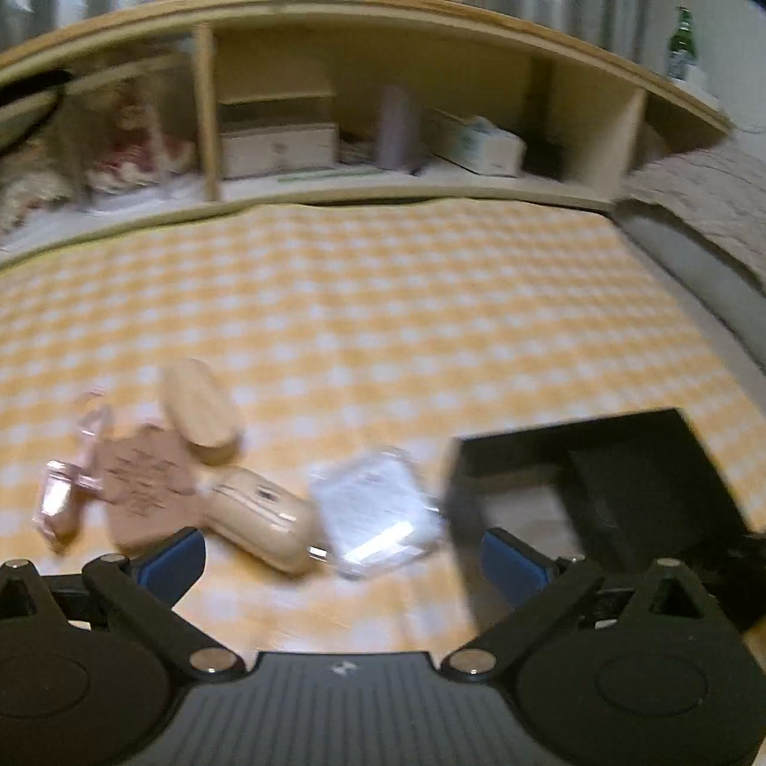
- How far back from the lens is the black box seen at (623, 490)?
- 24.7 centimeters.
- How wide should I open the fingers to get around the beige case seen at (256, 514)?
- 4.3 centimeters.
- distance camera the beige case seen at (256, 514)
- 24.4 centimeters.
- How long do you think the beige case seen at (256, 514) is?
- 6.6 centimeters.
